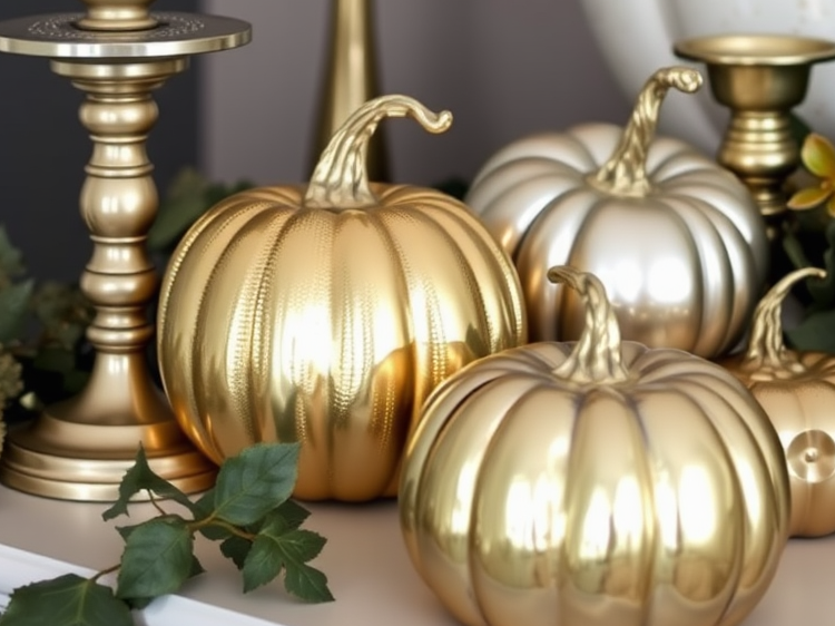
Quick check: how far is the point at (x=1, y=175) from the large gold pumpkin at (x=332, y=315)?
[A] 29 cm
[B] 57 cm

[B]

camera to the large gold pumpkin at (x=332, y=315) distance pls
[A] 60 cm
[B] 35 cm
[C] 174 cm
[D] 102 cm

[D]

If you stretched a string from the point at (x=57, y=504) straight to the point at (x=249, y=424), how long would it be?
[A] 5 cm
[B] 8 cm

[B]

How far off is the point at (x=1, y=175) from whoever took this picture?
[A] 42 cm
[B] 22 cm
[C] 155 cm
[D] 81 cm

[C]

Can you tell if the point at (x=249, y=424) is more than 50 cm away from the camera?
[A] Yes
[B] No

[A]

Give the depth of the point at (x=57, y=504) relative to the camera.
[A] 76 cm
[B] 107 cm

[B]

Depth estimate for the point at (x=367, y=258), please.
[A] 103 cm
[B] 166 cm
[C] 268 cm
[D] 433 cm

[A]

